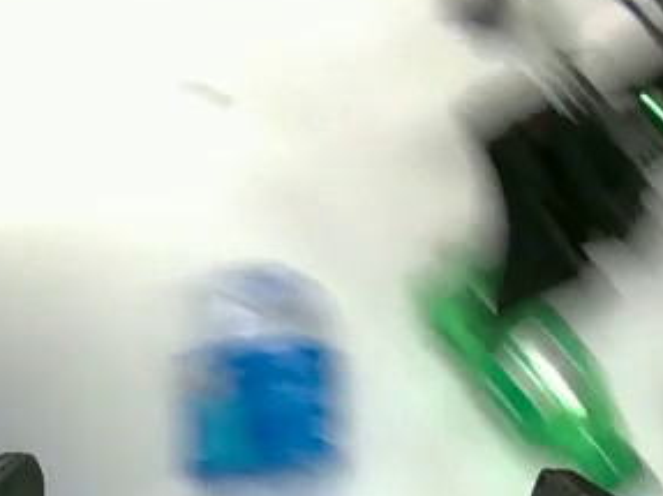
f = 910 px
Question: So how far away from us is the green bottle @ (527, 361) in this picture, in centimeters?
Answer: 48.4 centimeters or so.

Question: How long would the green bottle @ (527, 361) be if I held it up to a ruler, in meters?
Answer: It's about 0.156 meters long.

